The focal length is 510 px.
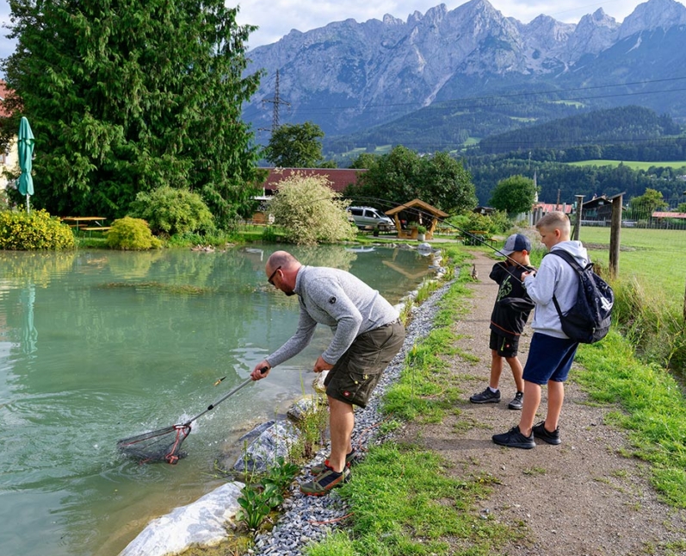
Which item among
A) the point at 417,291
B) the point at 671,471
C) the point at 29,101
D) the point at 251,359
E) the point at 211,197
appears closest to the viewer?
the point at 671,471

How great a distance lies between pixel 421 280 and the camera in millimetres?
16708

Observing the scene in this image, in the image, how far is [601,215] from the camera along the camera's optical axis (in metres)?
14.7

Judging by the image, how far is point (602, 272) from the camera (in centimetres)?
1048

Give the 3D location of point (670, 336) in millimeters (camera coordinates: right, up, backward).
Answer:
(4375, -780, -6810)

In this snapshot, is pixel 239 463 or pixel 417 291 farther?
pixel 417 291

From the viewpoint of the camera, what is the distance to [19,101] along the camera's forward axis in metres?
26.9

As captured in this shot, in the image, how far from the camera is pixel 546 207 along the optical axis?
67444 millimetres

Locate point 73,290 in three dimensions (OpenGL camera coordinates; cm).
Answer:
(-662, -32, -1243)

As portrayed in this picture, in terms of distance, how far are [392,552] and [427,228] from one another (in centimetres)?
3411

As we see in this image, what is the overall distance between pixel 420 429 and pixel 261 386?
2816 millimetres

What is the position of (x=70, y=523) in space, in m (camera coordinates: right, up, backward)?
(-1.97, -1.77, -3.68)

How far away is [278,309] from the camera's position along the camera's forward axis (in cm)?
1132

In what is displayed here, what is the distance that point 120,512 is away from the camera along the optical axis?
383 centimetres

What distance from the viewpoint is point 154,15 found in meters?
25.5

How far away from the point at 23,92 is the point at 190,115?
7584 millimetres

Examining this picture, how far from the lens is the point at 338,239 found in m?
29.3

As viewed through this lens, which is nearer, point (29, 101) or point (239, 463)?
point (239, 463)

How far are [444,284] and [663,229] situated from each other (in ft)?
33.3

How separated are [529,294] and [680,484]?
1.56 m

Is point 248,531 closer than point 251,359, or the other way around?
point 248,531

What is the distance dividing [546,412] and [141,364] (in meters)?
5.47

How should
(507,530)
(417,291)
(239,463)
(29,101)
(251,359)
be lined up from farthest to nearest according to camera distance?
1. (29,101)
2. (417,291)
3. (251,359)
4. (239,463)
5. (507,530)
